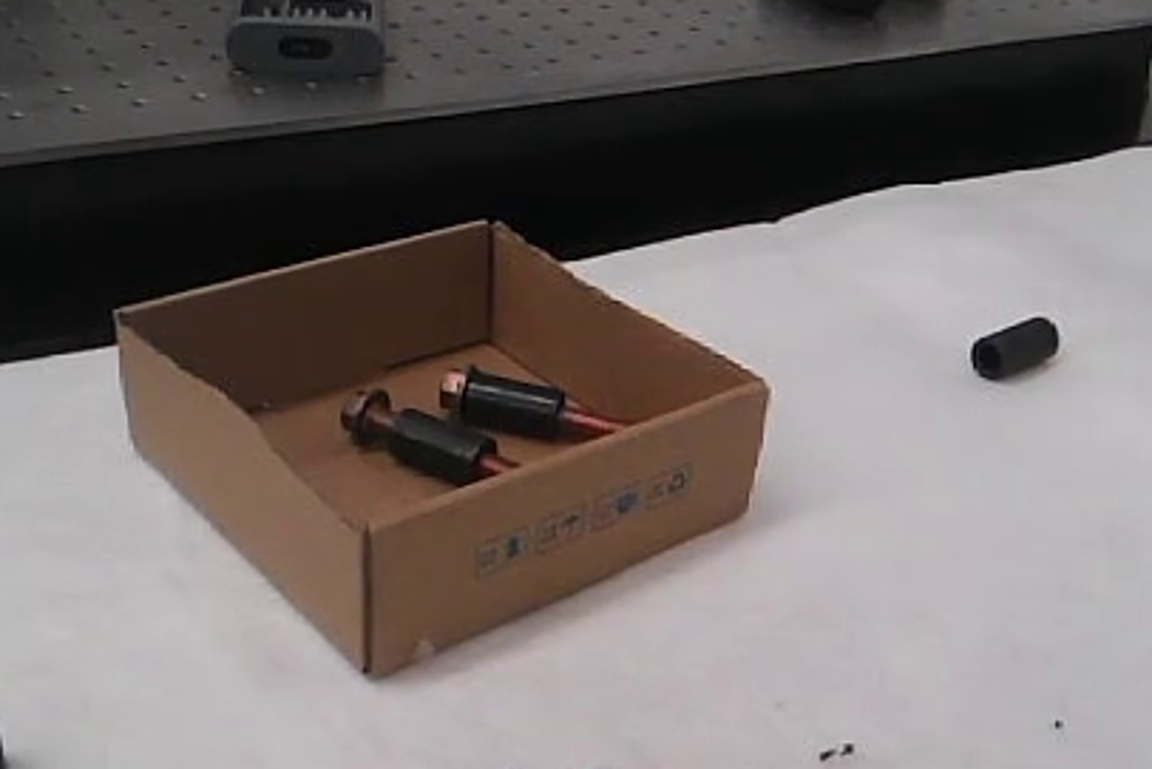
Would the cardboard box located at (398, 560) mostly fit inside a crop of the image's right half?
no

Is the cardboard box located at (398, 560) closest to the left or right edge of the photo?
left

